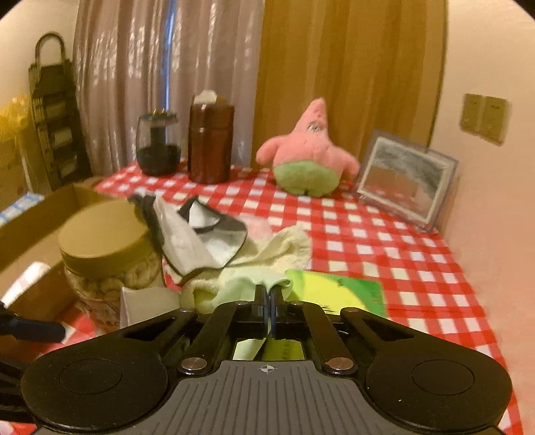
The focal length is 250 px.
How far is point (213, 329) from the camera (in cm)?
8.0
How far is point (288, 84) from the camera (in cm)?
57.0
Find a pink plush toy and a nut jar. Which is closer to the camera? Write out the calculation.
Pink plush toy: at (309, 165), depth ~ 51.5 cm
Nut jar: at (106, 248), depth ~ 15.8 cm
Comparison: 15.8 < 51.5
Answer: nut jar
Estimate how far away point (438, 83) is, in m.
0.473
